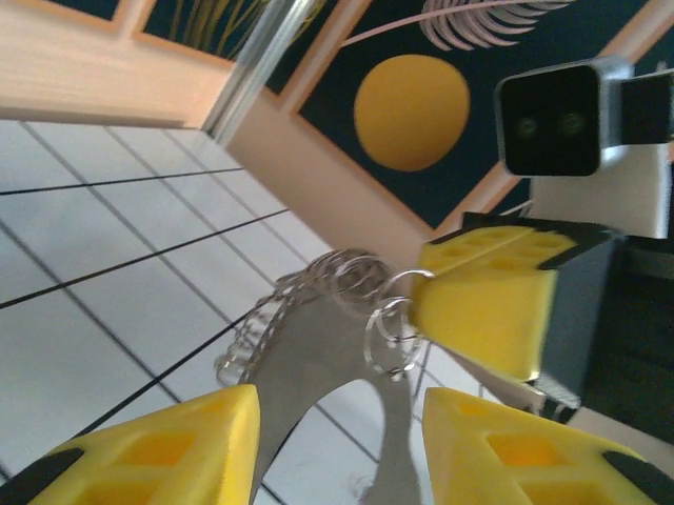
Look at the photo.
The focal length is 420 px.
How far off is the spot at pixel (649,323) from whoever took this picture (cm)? Looks like 14.4 cm.
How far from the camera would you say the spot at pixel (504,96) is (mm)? Depth: 170 mm.
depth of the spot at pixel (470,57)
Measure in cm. It's roughly 60.8 cm from the lens.
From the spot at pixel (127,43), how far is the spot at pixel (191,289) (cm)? My estimate is 31.9 cm.
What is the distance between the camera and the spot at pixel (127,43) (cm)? About 48.7 cm.
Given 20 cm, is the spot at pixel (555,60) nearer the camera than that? No.
